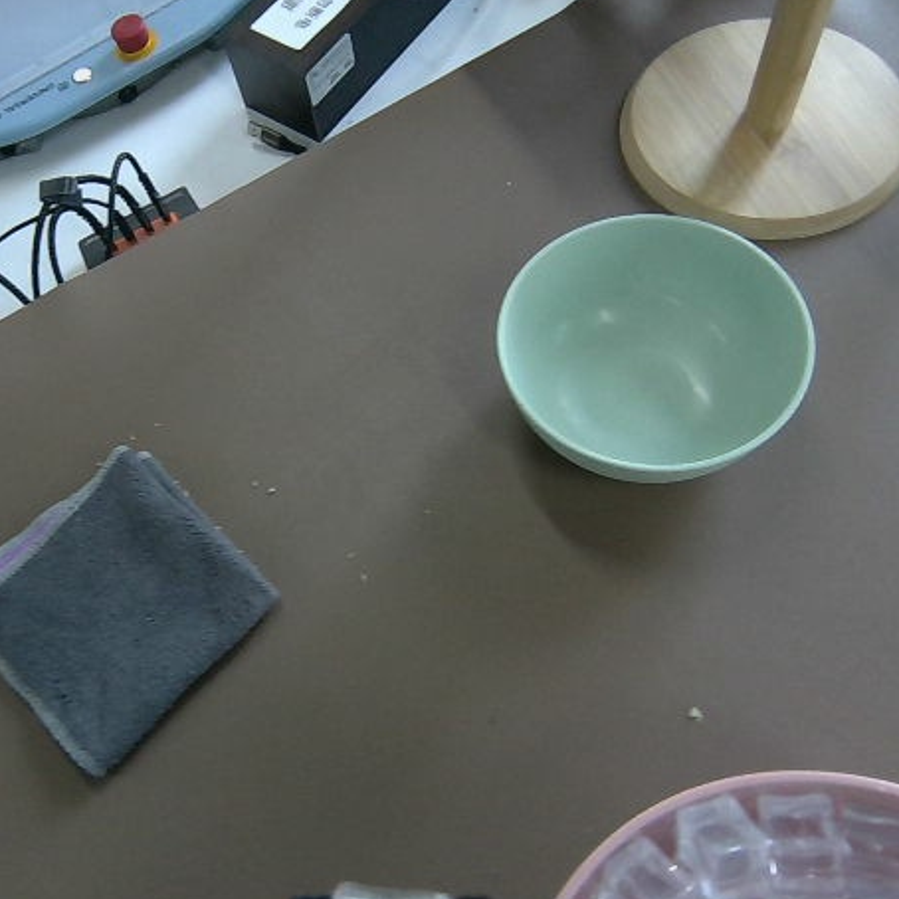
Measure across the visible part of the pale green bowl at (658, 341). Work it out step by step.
True size: about 13.1 cm
Opposite edges: (523, 411), (788, 278)
Size in pixels = sqrt((788 - 523)^2 + (411 - 278)^2) = 297 px
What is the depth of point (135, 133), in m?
0.741
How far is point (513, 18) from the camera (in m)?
0.723
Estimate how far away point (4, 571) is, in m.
0.472
